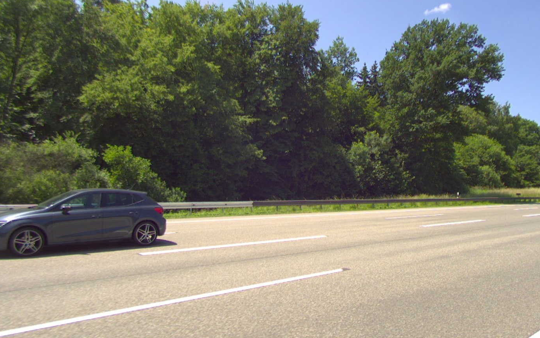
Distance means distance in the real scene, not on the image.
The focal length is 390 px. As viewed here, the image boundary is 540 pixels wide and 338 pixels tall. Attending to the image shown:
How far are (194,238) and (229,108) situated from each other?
23.1 metres

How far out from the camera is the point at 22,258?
323 inches

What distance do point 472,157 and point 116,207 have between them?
74.9 meters

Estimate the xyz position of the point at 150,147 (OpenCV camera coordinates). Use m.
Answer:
(-9.50, -1.65, 31.65)

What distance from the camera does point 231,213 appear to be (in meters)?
22.0

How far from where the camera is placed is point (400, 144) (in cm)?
5571

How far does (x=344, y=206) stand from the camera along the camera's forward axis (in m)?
28.7

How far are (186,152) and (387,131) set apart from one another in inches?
1361

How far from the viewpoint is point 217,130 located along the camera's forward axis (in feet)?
111

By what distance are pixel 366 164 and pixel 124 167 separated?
31.0m

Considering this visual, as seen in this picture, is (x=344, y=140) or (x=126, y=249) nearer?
(x=126, y=249)

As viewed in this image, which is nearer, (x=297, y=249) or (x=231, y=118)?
(x=297, y=249)

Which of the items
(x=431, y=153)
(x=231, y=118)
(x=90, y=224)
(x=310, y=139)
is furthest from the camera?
(x=431, y=153)

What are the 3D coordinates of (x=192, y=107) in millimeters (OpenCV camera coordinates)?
(-7179, -5428, 36771)

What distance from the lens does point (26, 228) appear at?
897cm

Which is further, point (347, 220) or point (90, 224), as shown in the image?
point (347, 220)

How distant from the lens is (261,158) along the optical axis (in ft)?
116

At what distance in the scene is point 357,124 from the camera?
168ft

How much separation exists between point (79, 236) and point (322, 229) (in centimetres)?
805

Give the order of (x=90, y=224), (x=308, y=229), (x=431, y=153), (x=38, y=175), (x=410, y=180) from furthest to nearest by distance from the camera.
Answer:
(x=431, y=153)
(x=410, y=180)
(x=38, y=175)
(x=308, y=229)
(x=90, y=224)

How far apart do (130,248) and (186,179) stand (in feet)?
73.1

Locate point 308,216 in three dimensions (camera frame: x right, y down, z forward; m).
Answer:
(2.11, 2.49, 21.18)

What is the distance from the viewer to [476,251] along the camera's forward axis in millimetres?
9154
